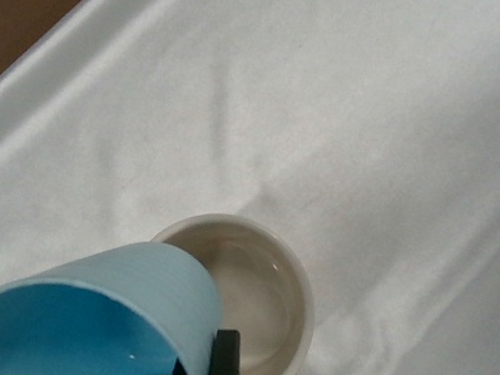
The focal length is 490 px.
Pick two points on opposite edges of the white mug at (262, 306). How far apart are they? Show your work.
True span ≈ 8.5 cm
Endpoints: (205, 216), (300, 366)
Span in pixels = √((300 - 205)² + (366 - 216)²) = 178 px
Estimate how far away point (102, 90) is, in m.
0.35
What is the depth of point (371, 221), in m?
0.32
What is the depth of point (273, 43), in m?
0.35
